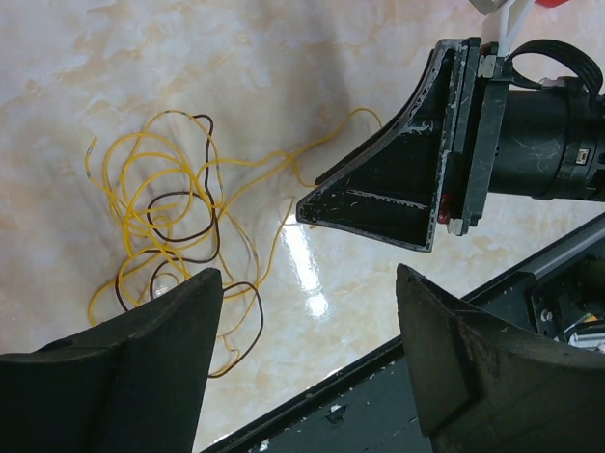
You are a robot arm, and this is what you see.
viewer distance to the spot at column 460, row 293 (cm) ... 37.4
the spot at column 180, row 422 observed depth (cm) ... 10.2
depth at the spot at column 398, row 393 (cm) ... 34.3
